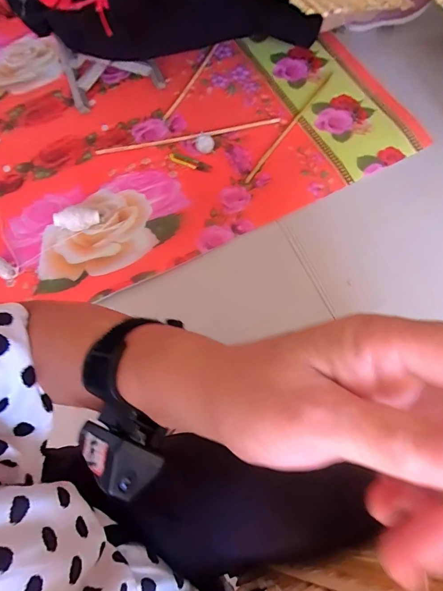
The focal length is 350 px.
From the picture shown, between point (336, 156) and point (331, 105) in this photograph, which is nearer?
point (336, 156)

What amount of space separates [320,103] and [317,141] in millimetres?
162

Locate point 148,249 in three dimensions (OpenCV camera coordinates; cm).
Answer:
(-17.6, -10.9, 88.9)

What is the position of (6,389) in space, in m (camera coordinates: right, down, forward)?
(-0.151, 0.067, 0.253)

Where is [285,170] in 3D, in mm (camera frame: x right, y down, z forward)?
(175, -332, 963)

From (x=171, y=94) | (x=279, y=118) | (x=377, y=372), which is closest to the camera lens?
(x=377, y=372)

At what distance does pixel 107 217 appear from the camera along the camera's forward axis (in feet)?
3.079

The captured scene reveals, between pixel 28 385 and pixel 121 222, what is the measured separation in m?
0.728

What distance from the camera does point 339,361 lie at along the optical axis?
0.391ft

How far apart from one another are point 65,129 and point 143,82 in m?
0.292

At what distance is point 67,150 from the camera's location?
3.539 ft

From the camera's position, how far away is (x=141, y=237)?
90.0 centimetres

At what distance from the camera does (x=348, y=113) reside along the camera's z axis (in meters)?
1.020

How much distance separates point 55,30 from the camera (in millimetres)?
916

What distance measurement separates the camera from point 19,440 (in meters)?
0.277

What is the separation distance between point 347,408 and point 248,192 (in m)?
0.898

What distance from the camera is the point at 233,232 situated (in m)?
0.899

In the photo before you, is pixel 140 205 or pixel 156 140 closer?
pixel 140 205

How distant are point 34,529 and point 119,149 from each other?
1.035m

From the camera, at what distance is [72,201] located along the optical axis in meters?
0.949

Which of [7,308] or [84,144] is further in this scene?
[84,144]

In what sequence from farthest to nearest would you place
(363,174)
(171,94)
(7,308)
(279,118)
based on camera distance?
(171,94) > (279,118) > (363,174) > (7,308)

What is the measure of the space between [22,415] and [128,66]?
1.099 metres
